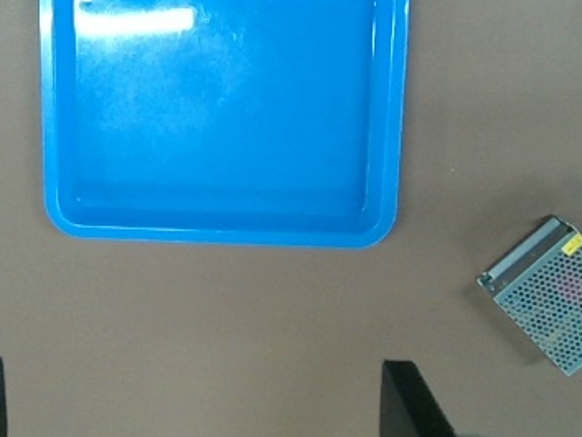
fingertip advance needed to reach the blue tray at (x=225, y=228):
445 mm
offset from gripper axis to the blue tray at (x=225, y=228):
Right: 2 mm, down: 48 mm
